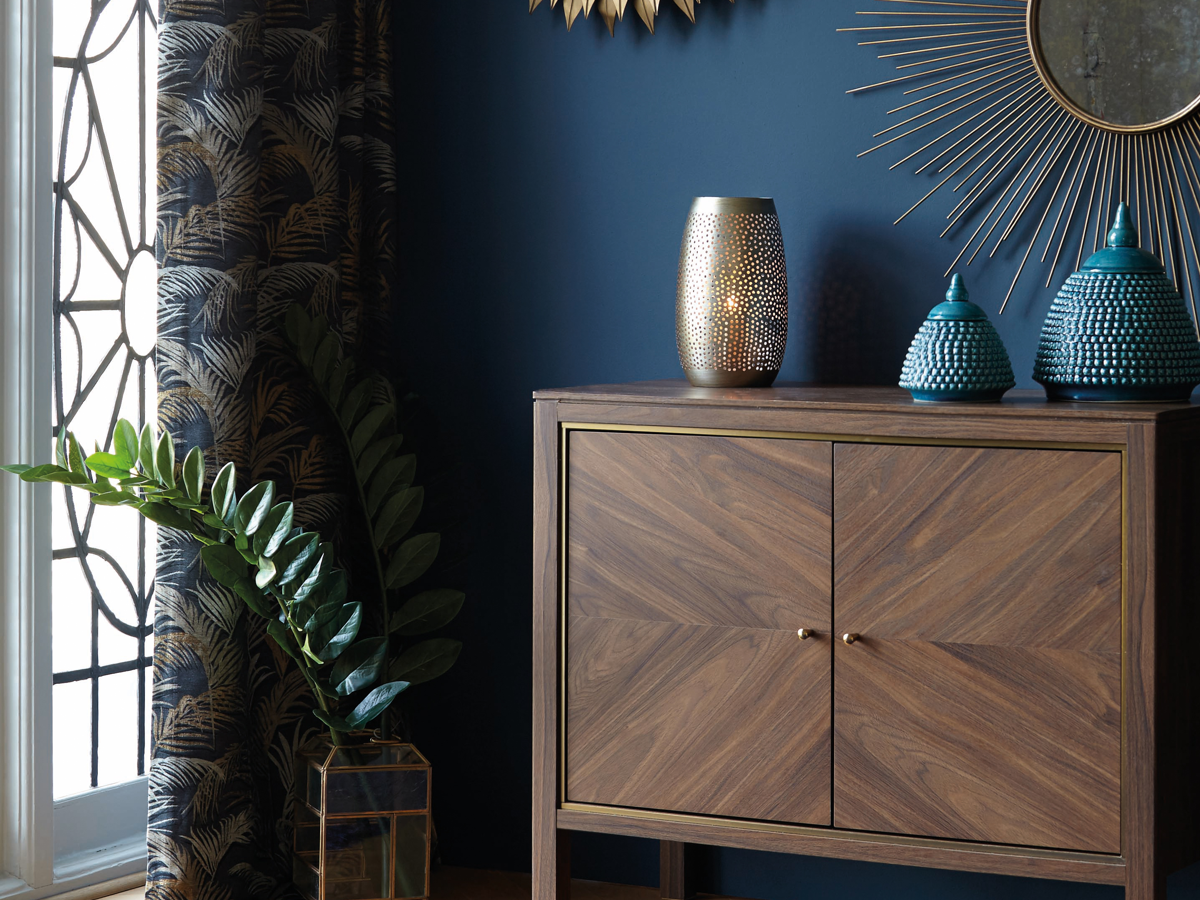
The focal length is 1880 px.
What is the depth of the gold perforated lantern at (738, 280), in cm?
303.1
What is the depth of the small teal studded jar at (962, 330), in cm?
276.8
